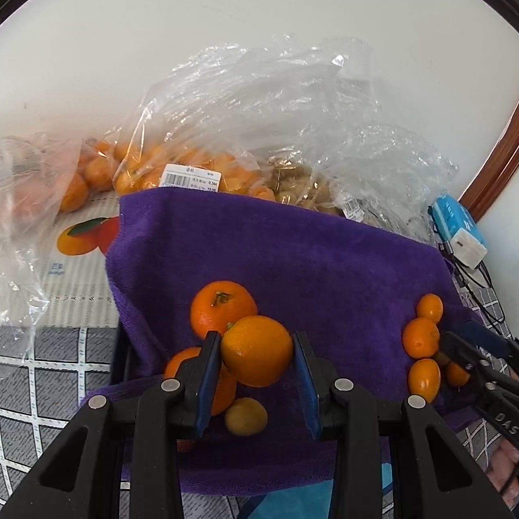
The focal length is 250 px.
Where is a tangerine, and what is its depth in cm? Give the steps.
Location: (220, 308)
Opposite edges: (190, 324), (247, 290)
Size in the image = √((247 - 190)² + (324 - 290)²) = 66 px
True size ≈ 4.0 cm
Depth = focal length × true size / size in the image = 250 × 4.0 / 66 = 15.2 cm
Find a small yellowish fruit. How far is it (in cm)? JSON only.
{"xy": [246, 416], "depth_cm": 11.9}
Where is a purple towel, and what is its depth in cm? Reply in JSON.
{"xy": [280, 253], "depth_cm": 21.9}
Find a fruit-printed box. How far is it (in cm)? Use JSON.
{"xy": [75, 253], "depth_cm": 17.1}
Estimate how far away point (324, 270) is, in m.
0.223
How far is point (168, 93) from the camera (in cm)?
18.5
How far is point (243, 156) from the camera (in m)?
0.225
